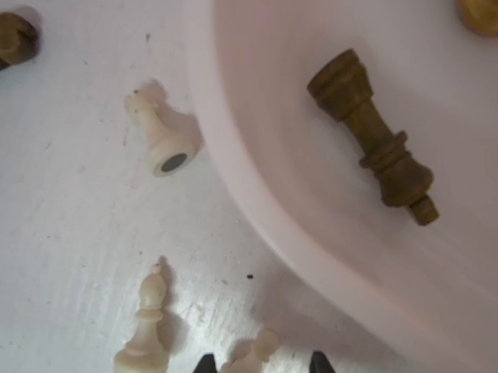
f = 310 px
1. Using top-left origin pixel coordinates, which of the white pawn seen at (244, 372) or the brown rook seen at (369, 133) has the minimum vertical coordinate?
the brown rook
2. If your gaze crosses the photo side to side and lands on the white pawn seen at (244, 372) later than the brown rook seen at (369, 133), which edge is it heading toward, right or left?
left
3. A guess about which side of the white pawn seen at (244, 372) the brown rook seen at (369, 133) is on turned out incorrect. Which side was guessed, left or right?
left
